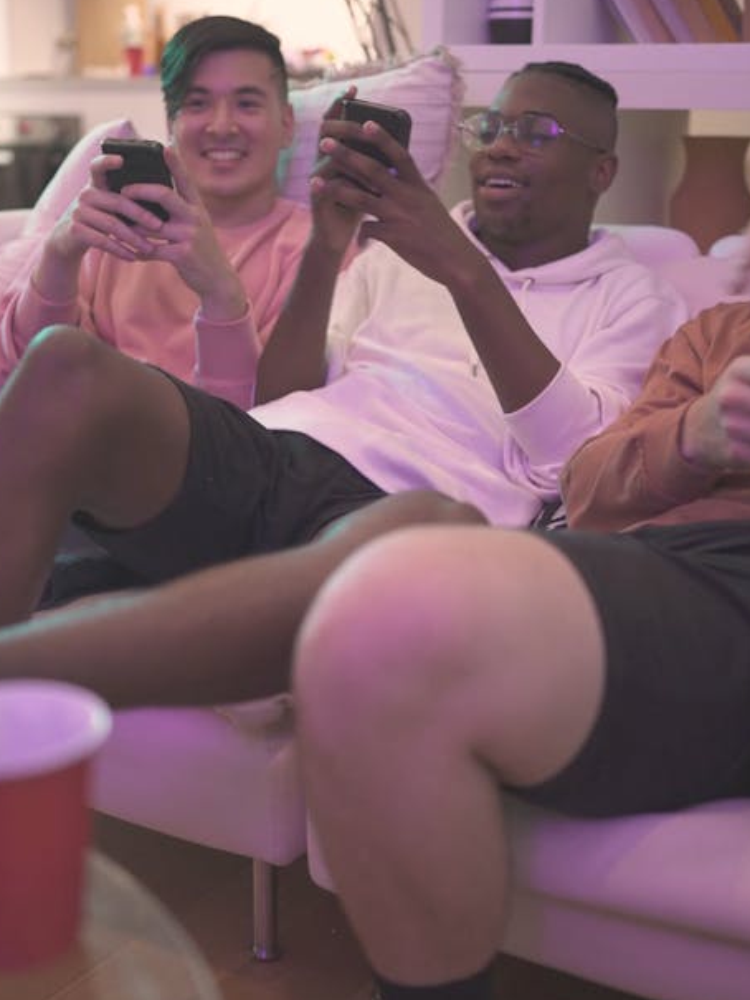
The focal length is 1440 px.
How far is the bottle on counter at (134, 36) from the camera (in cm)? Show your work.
Edge pixels: (131, 4), (135, 77)
True size ≈ 26.4 cm
Size in pixels = √((135 − 131)² + (77 − 4)²) = 73 px
Distance from the camera = focal length × true size / size in pixels = 1440 × 26.4 / 73 = 520.8 cm
